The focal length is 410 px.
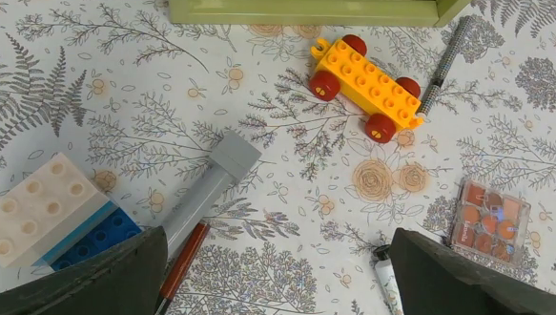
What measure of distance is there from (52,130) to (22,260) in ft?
0.446

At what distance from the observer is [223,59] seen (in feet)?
1.242

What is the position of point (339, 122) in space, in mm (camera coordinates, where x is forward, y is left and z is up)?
(385, -57, 32)

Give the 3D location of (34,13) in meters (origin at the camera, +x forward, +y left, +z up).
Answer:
(0.356, 0.205, 0.121)

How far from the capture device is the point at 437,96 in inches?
16.27

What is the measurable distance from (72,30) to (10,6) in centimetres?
5.2

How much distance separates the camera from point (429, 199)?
38.4 cm

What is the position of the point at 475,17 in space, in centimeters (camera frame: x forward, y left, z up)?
(44.7, -21.2, 15.0)

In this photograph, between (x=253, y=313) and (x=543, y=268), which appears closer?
(x=253, y=313)

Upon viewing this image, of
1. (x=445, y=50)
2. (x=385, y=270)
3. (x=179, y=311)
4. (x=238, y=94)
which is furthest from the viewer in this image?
(x=445, y=50)

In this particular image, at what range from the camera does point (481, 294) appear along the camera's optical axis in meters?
0.084

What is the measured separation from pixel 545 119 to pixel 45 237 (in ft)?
1.546

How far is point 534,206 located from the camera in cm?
40.5

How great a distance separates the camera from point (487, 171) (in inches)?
15.90

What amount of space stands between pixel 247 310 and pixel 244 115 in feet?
0.550

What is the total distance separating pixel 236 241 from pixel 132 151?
0.376 feet

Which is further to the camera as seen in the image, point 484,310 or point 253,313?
point 253,313

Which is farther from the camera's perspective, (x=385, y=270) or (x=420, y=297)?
(x=385, y=270)

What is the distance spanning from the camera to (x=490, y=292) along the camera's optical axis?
0.083m

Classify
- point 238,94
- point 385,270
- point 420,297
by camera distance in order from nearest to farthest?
point 420,297, point 385,270, point 238,94

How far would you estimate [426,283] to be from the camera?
0.114 metres

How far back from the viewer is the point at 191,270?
327 millimetres

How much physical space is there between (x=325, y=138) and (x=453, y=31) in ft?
0.629
